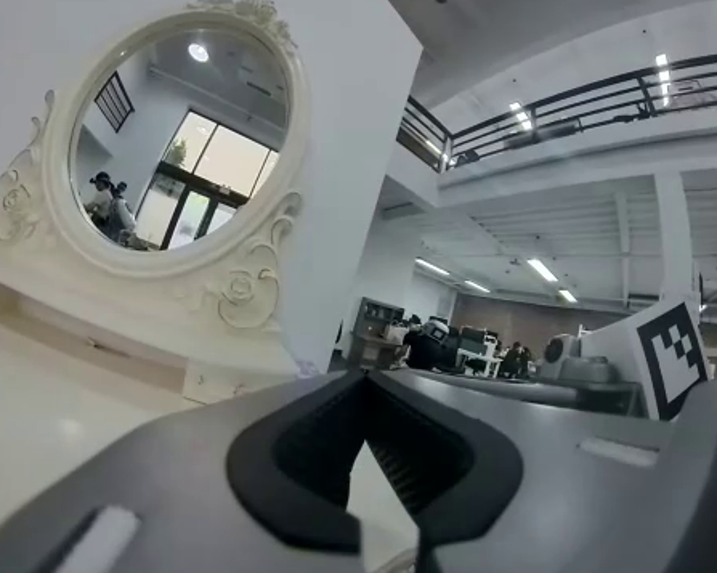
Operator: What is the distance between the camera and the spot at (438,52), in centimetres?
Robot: about 285.1cm
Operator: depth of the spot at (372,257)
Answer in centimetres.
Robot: about 369.3cm
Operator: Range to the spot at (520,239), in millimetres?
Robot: about 3390mm
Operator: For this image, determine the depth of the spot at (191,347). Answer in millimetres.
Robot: about 330mm
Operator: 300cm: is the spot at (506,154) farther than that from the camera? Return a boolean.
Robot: false
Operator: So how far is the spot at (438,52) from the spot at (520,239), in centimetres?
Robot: about 349.5cm
